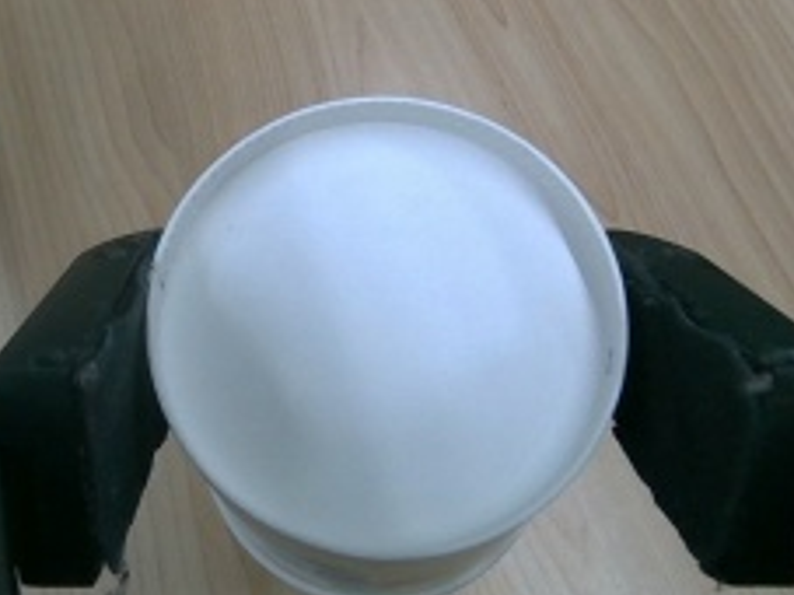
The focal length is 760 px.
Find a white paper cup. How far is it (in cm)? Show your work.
Position in the image: (386, 306)
Opposite edges: (218, 500), (552, 166)
Span in pixels = √((552 − 218)² + (500 − 166)²) = 472 px
Physical span ≈ 5.3 cm
Distance from the camera = focal length × physical span / span in pixels = 760 × 5.3 / 472 = 8.5 cm
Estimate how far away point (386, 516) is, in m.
0.075
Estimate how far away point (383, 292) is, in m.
0.086
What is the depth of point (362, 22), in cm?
33.3
